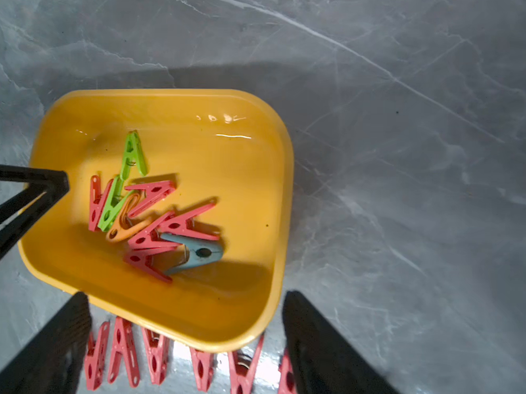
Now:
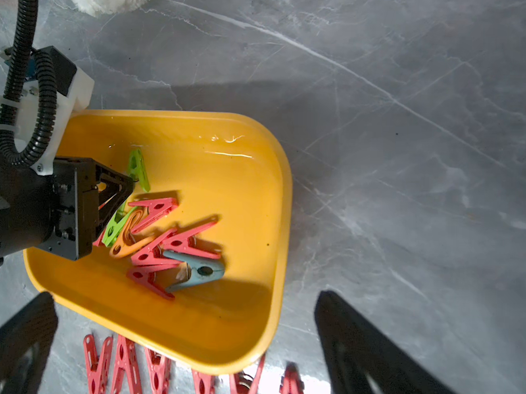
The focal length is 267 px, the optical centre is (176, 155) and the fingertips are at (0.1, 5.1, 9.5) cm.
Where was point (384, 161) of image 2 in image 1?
[384, 140]
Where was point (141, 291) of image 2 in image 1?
[138, 275]
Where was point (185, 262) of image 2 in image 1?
[184, 245]
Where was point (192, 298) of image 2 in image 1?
[191, 280]
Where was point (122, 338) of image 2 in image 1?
[120, 321]
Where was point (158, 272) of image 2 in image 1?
[155, 255]
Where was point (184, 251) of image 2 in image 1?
[182, 233]
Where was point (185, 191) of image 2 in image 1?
[183, 174]
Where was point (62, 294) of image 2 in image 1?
[58, 278]
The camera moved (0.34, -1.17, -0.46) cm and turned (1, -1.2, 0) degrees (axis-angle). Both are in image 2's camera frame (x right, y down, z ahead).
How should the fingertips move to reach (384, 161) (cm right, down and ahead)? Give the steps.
In image 1: (384, 140)
Lens distortion: small, but non-square pixels can throw off triangulation
Depth: about 20.4 cm
Right of the camera = (x - centre x) * depth / focal length = (384 - 176) * 20.4 / 267 = 15.9 cm
Down from the camera = (y - centre y) * depth / focal length = (161 - 155) * 20.4 / 267 = 0.5 cm
From the fingertips = (right, down, depth) - fingertips = (15.9, 0.5, 20.4) - (0.1, 5.1, 9.5) = (15.8, -4.6, 10.9) cm
Is that point where the fingertips would close? no
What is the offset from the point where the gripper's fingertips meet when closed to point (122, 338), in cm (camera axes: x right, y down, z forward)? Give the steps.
In image 1: (120, 321)
Lens distortion: small, but non-square pixels can throw off triangulation
Depth: about 25.7 cm
Right of the camera: about -5.2 cm
Down from the camera: about 16.5 cm
From the fingertips = (right, down, depth) - fingertips = (-5.2, 16.5, 25.7) - (0.1, 5.1, 9.5) = (-5.3, 11.4, 16.2) cm
Is that point where the fingertips would close? no
